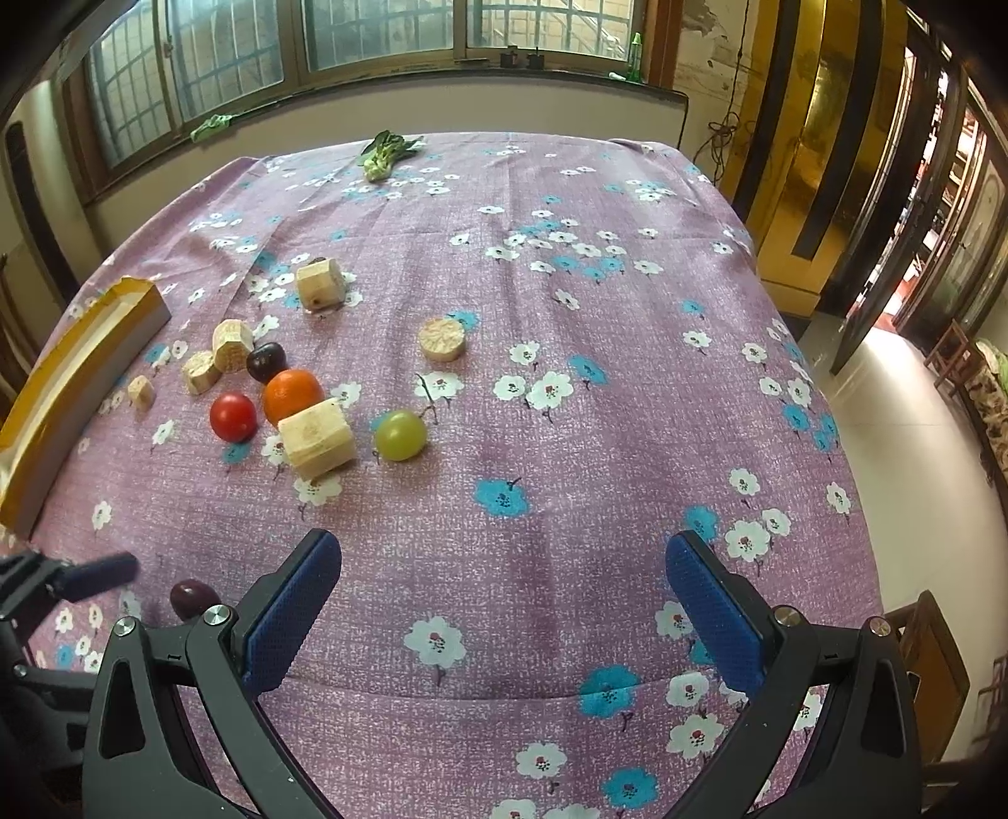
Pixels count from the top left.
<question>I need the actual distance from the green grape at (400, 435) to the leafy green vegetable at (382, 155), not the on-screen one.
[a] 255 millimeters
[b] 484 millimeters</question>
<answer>[b]</answer>
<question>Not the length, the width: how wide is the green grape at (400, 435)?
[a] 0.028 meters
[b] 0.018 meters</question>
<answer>[a]</answer>
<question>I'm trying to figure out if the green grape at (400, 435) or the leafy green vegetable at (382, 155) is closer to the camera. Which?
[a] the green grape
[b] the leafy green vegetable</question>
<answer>[a]</answer>
